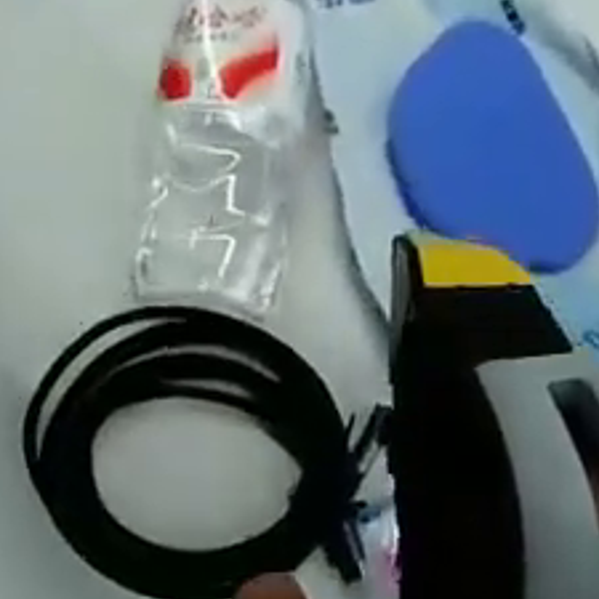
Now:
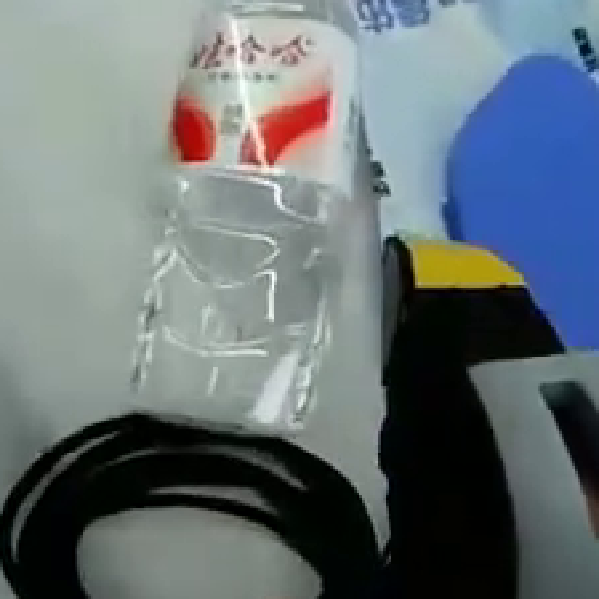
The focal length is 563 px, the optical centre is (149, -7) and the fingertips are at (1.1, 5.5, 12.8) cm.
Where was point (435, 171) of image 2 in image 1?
[378, 117]
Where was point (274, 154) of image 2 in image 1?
[235, 90]
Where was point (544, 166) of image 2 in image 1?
[473, 111]
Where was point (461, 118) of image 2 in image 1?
[401, 74]
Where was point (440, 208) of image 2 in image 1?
[383, 147]
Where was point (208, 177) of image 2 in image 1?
[186, 111]
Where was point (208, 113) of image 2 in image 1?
[186, 65]
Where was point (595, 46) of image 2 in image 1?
[521, 13]
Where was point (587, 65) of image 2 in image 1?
[514, 28]
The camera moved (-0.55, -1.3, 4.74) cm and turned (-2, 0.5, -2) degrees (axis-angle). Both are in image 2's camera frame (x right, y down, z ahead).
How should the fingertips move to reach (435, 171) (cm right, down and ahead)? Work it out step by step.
Match in image 1: (378, 117)
Lens distortion: too large to triangulate
Depth by eye ≈ 15.6 cm
Right of the camera ≈ 9.1 cm
Down from the camera ≈ 5.7 cm
From the fingertips = (right, down, depth) - fingertips = (9.1, 5.7, 15.6) - (1.1, 5.5, 12.8) = (8.0, 0.2, 2.8) cm
Between the fingers? no
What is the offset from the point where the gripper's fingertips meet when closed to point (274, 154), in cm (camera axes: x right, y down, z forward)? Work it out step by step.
Match in image 1: (235, 90)
Lens distortion: small
Without the rotation = (235, 90) rotated by (2, -0.5, 2) degrees = (226, 73)
Parallax in y = 73 - 154 = -81 px
Pixels from centre = 73 - (-7) = 80 px
Depth = (focal length · move down - pixels from centre · move ahead) / parallax = (563 · (-1.3) - 80 · 4.74) / (-81) = (-731.9 - 379.2) / (-81) = -1111.1 / (-81) = 13.7 cm
Right of the camera ≈ 3.2 cm
Down from the camera ≈ 4.1 cm
From the fingertips = (right, down, depth) - fingertips = (3.2, 4.1, 13.7) - (1.1, 5.5, 12.8) = (2.1, -1.4, 0.9) cm
Between the fingers? maybe
